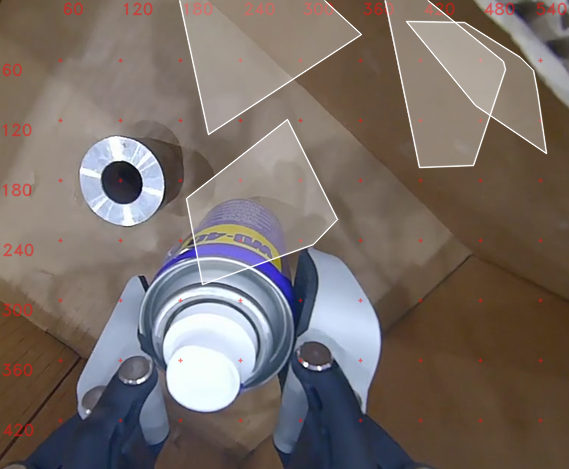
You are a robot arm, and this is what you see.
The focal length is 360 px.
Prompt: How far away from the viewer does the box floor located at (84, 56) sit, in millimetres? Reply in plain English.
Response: The depth is 181 mm.

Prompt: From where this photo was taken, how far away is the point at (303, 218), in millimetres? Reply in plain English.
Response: Around 215 mm.

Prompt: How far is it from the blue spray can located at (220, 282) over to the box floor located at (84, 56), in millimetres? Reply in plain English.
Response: I'd say 164 mm.

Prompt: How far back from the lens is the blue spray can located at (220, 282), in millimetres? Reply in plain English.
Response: 93 mm, roughly.

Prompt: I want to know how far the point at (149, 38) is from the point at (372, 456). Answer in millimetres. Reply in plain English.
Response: It comes to 203 mm.

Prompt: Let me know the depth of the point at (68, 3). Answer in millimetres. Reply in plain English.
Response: It's 173 mm away.

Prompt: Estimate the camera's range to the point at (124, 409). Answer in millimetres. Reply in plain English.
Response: The point at (124, 409) sits about 72 mm away.

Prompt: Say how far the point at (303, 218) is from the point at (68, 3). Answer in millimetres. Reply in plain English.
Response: About 169 mm apart.

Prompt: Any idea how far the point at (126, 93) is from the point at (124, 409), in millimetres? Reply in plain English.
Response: Roughly 170 mm.

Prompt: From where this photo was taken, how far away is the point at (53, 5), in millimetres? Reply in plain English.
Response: Roughly 173 mm from the viewpoint.

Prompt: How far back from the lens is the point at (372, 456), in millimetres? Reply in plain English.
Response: Approximately 68 mm.

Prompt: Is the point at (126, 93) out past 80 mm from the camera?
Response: yep

